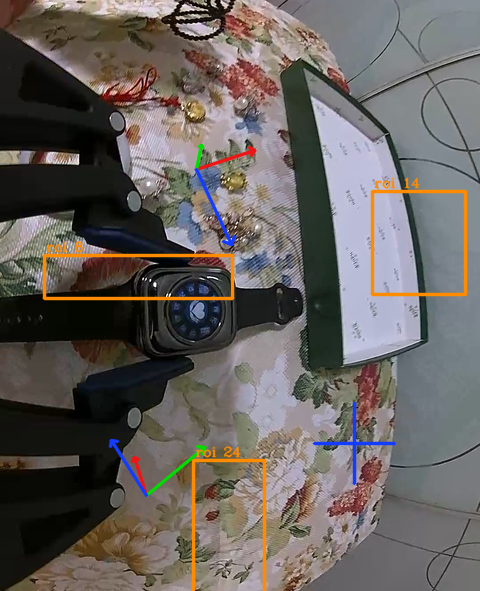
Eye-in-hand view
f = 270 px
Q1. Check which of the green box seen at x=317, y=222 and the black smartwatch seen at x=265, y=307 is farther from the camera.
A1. green box

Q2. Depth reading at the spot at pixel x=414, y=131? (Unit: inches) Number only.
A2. 12.1

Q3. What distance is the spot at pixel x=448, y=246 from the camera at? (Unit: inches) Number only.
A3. 11.2

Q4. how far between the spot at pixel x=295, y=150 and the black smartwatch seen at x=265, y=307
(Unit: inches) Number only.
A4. 6.3

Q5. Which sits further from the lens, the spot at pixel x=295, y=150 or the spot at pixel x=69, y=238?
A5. spot at pixel x=295, y=150

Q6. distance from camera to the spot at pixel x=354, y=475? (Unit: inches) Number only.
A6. 9.4

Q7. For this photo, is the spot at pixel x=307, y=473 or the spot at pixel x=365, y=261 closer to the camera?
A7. spot at pixel x=307, y=473

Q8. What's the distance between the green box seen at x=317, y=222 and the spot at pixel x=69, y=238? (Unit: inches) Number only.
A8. 6.8

